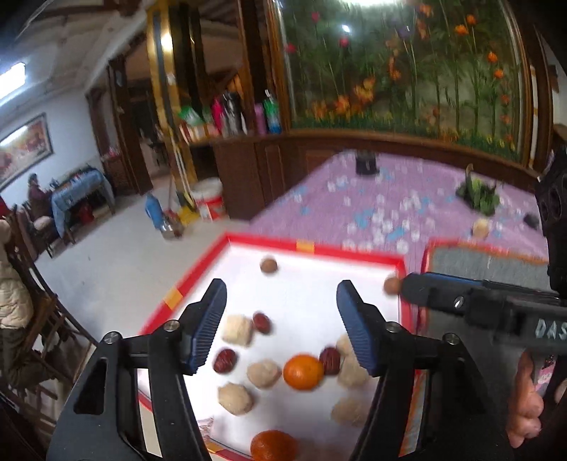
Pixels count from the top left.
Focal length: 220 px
I wonder if the purple flowered tablecloth @ 375,209 is further away from the camera than the dark cup @ 367,163. No.
How far does the camera sit from the surface at 338,239? Reply in plain English. Estimated at 0.354 m.
Check if the surface at 192,181 is closer to camera than the red-rimmed white tray @ 349,256. No.
Compare the depth of the surface at 152,259 and the surface at 136,220. Which is farther? Reply in plain English. The surface at 136,220 lies farther out.
Check whether the distance from the camera to the surface at 138,113 is below 5 m. Yes.
How much is the distance from the dark cup @ 367,163 to the surface at 291,194? Reply in plain English. Around 0.241 m, point to point.
Find the distance between the surface at 355,175 and the camera. Reply in plain English. The camera is 0.580 m from the surface at 355,175.
the camera and the surface at 291,194 less than 0.32 m apart? No.
